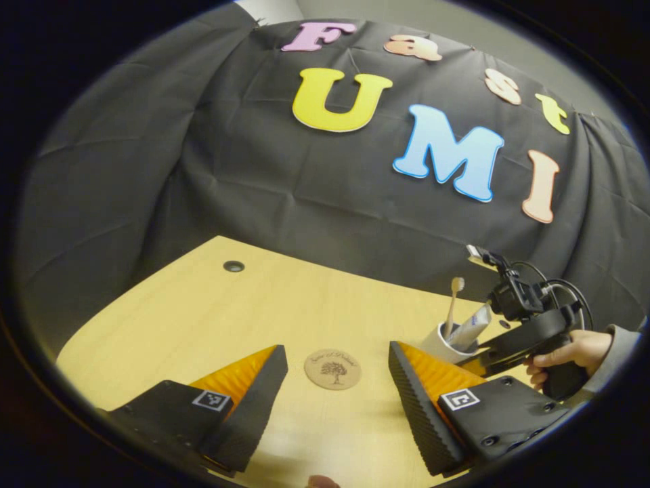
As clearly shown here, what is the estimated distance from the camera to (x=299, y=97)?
70.2 cm

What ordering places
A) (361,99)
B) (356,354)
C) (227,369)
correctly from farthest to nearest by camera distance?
(361,99), (356,354), (227,369)

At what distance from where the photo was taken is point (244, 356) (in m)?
0.312

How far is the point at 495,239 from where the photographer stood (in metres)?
0.694

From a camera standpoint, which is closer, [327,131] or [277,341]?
[277,341]

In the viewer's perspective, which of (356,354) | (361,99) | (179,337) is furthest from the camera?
(361,99)

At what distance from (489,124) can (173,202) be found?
1.500 metres

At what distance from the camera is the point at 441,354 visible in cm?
28.8

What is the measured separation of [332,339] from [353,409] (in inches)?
7.09

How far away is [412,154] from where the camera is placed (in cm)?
69.8

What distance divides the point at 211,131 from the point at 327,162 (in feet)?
1.896

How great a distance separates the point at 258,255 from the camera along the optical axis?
69.4 centimetres

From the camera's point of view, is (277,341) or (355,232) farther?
(355,232)

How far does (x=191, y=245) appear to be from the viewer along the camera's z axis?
900 mm

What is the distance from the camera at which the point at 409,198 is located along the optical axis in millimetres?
739

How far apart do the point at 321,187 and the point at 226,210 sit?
1.359 feet

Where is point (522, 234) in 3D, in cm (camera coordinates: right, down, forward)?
(84.2, -5.7, 64.2)

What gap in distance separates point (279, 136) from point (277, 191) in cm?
25.7

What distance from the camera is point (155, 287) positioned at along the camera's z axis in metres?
0.384

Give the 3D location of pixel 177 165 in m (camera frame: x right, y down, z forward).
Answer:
(-0.725, -0.438, 0.814)

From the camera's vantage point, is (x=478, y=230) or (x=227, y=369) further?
(x=478, y=230)

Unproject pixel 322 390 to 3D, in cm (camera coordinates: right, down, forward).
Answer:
(-0.9, 26.5, 27.3)

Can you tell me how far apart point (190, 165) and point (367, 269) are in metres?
0.956
